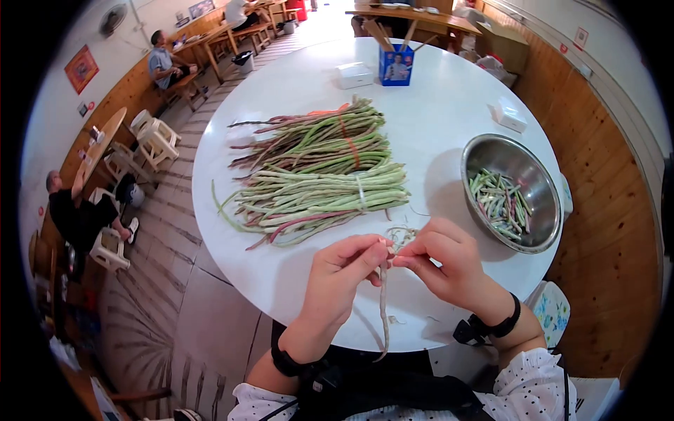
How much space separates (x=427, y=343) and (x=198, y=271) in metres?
1.383

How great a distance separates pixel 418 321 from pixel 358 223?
0.211 m

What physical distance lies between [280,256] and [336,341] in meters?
0.184

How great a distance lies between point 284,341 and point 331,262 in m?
0.125

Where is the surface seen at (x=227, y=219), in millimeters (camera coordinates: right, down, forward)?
(-267, 25, 420)

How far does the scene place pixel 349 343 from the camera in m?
0.314

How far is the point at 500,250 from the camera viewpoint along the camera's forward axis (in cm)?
36.6

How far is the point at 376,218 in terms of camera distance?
1.339 feet

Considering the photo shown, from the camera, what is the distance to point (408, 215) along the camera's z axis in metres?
0.408

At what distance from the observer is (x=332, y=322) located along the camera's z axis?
0.723ft

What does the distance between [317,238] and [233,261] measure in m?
0.181

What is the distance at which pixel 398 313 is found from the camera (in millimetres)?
324

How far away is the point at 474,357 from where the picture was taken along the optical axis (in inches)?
31.09

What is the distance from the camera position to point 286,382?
221mm

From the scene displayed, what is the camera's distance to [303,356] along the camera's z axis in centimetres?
21.5

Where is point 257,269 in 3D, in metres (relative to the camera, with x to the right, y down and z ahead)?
(-0.172, 0.116, 0.367)

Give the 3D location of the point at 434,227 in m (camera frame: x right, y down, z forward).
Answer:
(0.087, 0.020, 0.210)
